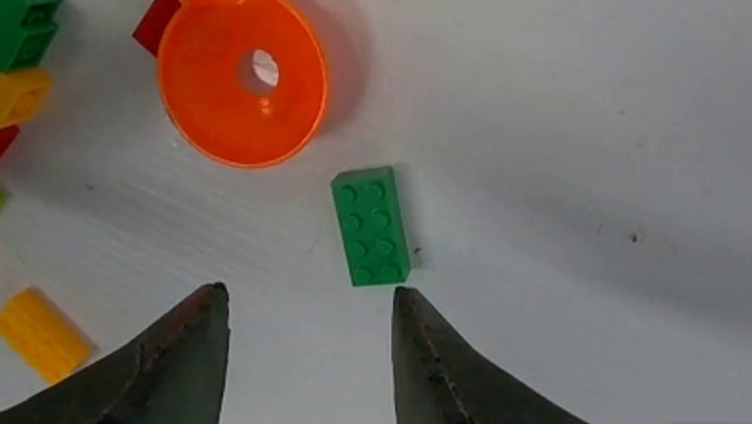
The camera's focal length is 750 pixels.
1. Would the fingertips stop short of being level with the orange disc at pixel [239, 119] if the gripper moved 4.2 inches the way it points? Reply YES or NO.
NO
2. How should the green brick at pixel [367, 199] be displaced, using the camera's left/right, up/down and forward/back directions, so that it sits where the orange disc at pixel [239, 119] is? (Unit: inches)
left 1.4 inches, up 0.9 inches and back 0.1 inches
